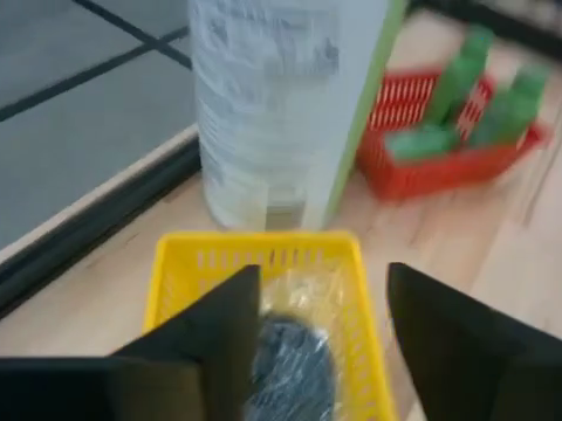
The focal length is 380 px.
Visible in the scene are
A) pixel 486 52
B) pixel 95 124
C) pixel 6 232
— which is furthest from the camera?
pixel 95 124

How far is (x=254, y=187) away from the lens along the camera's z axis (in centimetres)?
23.6

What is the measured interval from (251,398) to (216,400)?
15.4cm

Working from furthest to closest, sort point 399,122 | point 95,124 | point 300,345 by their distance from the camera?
point 95,124, point 399,122, point 300,345

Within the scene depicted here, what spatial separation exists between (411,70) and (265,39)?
23.2 cm

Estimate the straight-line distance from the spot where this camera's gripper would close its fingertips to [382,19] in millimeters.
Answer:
118

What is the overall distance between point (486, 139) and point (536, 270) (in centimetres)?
11.6

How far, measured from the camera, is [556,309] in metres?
0.272

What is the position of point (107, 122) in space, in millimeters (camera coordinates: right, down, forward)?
(-703, -358, 1557)

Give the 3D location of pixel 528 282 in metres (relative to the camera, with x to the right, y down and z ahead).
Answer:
(0.192, 0.056, 0.285)

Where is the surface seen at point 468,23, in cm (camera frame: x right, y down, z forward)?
(27.4, -27.2, 54.1)

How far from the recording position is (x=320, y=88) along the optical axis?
0.179 m

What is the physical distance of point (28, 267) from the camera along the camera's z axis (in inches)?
9.86

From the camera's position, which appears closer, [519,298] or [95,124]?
[519,298]

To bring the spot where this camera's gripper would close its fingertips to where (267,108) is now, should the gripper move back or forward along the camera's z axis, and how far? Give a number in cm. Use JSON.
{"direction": "forward", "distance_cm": 8.0}

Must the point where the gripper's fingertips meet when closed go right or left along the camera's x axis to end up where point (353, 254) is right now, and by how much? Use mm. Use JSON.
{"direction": "right", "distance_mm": 28}

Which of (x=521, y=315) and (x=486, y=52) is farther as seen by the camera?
(x=486, y=52)

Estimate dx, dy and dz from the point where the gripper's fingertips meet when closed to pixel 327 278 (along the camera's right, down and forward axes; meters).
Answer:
(0.015, 0.022, 0.125)

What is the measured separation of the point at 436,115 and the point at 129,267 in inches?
11.74

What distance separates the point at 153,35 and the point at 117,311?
2.046 meters

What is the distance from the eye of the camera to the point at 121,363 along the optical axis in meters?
0.036

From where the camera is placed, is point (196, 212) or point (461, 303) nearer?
point (461, 303)

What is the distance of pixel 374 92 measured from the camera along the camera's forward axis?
205mm

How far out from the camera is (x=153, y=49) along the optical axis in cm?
189.7

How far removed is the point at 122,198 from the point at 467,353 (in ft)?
0.895

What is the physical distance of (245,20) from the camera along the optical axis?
0.520 ft

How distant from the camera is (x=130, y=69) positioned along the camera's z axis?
5.857 feet
